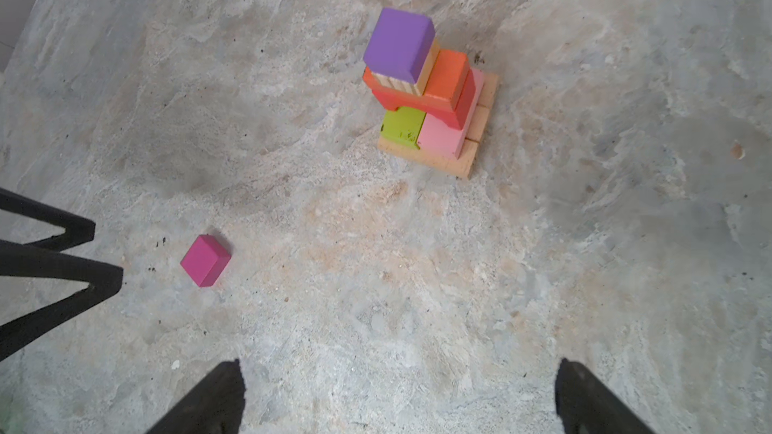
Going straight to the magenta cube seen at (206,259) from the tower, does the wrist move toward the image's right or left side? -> left
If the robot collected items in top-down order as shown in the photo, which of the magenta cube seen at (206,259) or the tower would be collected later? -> the magenta cube
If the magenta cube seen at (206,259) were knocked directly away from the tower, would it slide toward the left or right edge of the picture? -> left
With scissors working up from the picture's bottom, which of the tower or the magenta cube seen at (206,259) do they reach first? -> the magenta cube
